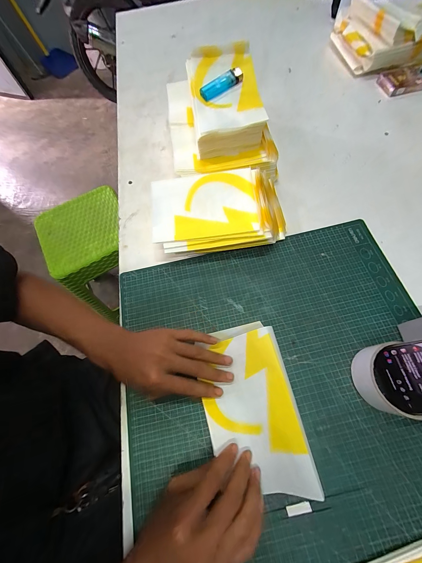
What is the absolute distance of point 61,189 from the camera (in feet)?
4.910

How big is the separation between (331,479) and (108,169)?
5.830 ft

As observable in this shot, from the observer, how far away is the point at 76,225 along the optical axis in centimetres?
72.6

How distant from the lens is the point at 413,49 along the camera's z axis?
0.543 meters

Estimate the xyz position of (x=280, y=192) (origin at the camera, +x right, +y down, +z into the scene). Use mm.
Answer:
(141, -178, 446)

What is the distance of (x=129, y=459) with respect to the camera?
0.942ft

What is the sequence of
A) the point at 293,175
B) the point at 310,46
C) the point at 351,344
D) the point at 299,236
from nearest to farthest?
the point at 351,344 → the point at 299,236 → the point at 293,175 → the point at 310,46

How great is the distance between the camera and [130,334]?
0.996ft

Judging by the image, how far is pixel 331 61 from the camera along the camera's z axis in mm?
636

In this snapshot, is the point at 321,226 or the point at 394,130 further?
the point at 394,130

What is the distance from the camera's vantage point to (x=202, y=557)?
191mm

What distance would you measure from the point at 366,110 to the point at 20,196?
1974mm

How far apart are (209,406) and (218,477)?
7.1cm

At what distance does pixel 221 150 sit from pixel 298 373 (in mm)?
403

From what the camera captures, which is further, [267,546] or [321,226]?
[321,226]

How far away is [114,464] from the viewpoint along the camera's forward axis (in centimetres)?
37.8

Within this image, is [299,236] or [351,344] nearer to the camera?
[351,344]

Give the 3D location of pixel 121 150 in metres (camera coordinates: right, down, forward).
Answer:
(-0.214, -0.313, 0.530)

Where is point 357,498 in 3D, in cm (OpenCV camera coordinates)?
(16.9, 25.0, 25.6)

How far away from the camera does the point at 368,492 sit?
257 mm

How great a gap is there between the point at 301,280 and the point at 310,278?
0.015m

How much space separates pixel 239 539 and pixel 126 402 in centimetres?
19.4

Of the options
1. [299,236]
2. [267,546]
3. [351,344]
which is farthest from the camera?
[299,236]
